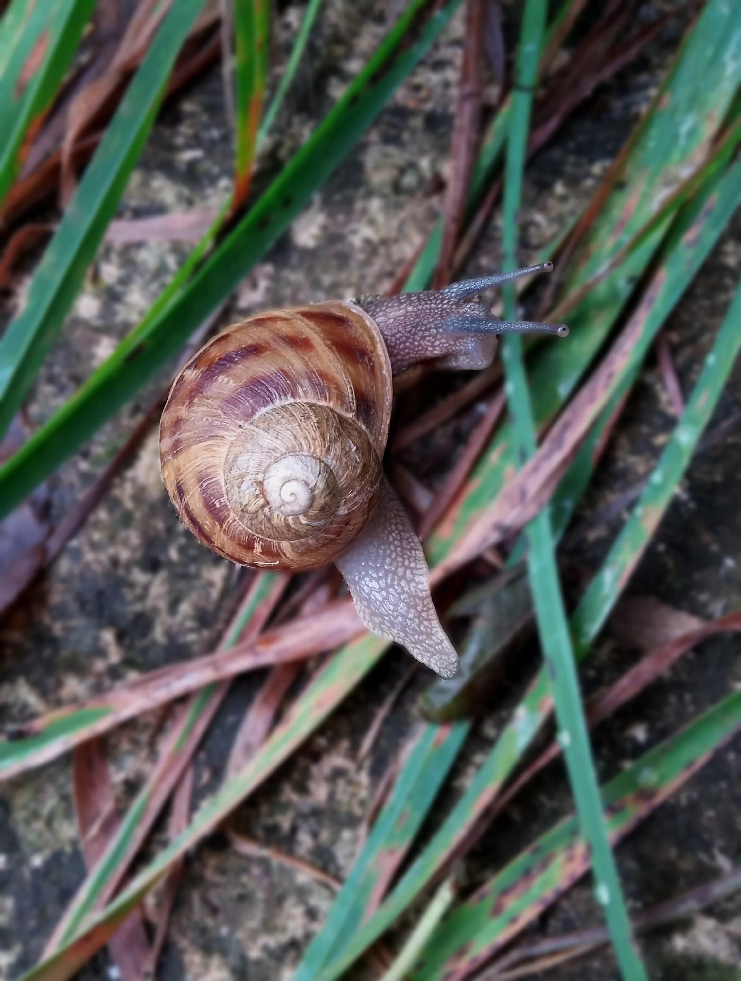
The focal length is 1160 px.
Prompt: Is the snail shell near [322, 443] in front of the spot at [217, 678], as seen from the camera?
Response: Yes.

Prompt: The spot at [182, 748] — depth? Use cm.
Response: It's 18.2 centimetres away.

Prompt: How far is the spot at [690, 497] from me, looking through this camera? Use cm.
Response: Roughly 18.4 centimetres.

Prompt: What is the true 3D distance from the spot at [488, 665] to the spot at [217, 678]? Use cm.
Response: approx 4.1 centimetres

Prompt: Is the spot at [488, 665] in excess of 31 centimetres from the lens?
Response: No.

